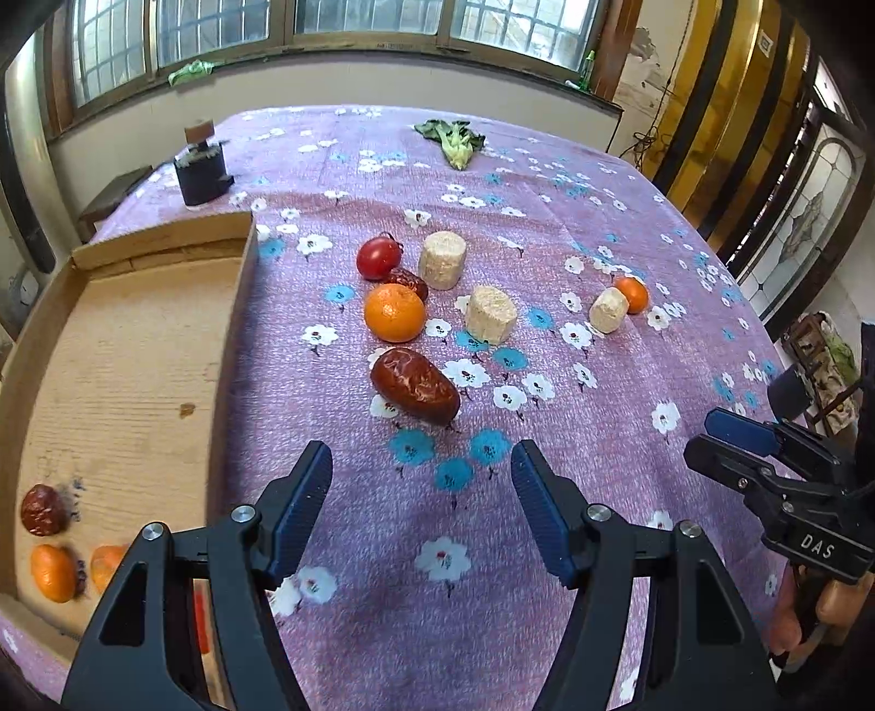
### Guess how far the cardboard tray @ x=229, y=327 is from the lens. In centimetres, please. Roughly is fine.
16 centimetres

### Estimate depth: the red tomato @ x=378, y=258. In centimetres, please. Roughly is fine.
22 centimetres

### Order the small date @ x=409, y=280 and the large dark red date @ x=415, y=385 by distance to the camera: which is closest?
The large dark red date

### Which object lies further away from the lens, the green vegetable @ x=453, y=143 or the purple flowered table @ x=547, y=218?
The green vegetable

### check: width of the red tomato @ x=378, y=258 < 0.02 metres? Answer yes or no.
No

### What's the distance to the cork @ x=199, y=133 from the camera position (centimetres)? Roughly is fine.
23 centimetres

